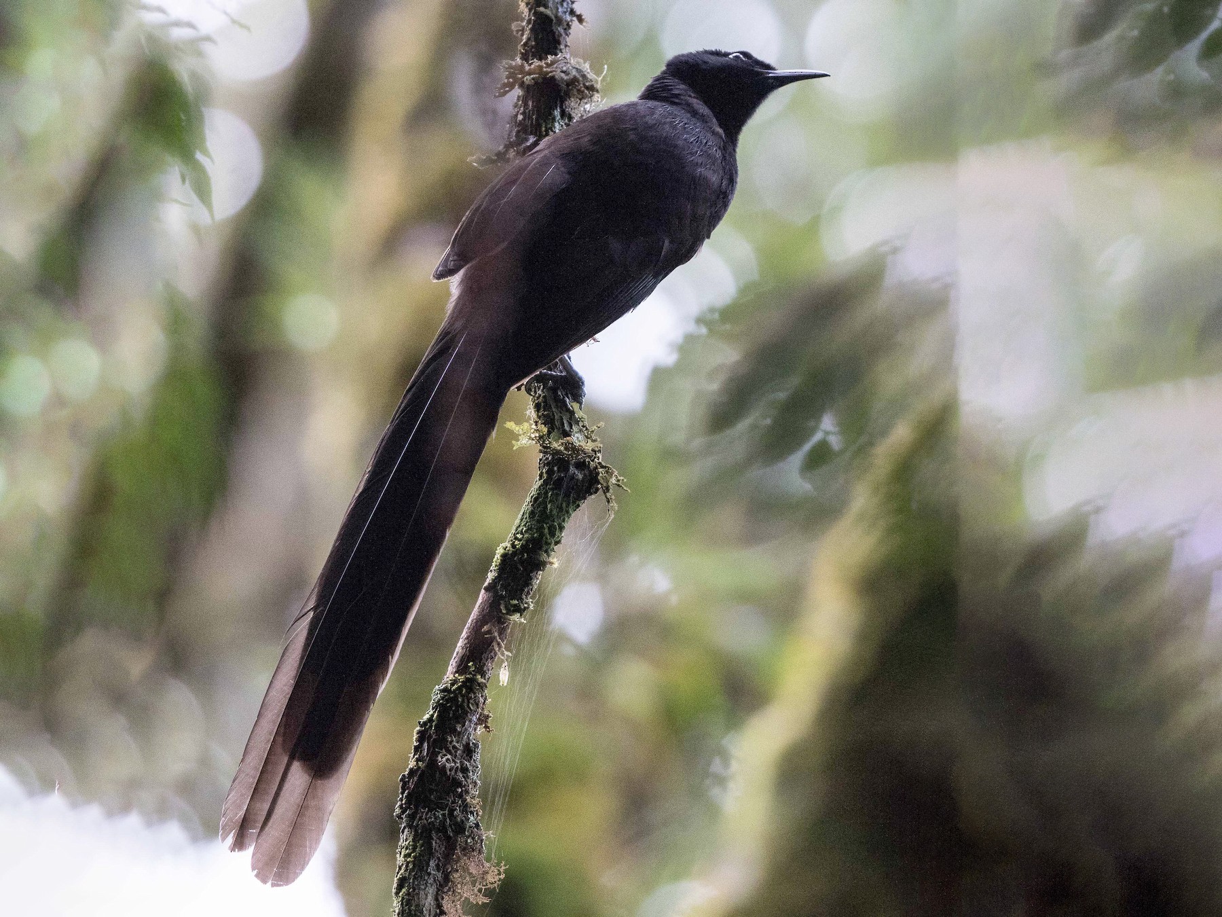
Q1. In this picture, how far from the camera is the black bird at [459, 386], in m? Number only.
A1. 0.498

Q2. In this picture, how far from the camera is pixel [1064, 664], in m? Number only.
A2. 0.589

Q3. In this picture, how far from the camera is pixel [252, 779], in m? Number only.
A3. 0.467

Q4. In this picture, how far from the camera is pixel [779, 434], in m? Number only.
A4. 0.620

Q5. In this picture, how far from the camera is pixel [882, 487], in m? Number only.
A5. 0.611

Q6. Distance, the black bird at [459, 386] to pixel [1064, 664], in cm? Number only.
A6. 35.8

